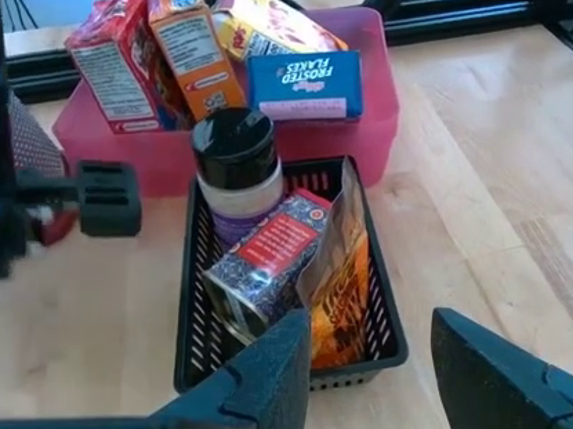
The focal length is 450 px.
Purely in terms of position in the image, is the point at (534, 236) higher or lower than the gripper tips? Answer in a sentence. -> In the image, the point at (534, 236) appears higher than the gripper tips.
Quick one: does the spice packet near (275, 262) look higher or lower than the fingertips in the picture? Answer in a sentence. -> The spice packet near (275, 262) is higher in the picture.
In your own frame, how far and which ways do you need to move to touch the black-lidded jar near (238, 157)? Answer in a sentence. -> Using the gripper's own axes, the move from the fingertips to the black-lidded jar near (238, 157) is 55 mm to the left, 20 mm up and 130 mm forward.
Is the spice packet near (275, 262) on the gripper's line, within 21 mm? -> No
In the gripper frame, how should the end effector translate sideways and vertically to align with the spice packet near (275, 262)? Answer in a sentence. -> The gripper should go 37 mm to the left and 33 mm down.
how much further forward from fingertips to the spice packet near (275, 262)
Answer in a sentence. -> Counting only the direction the gripper points, the spice packet near (275, 262) is ahead of the jaw tips by 120 mm.
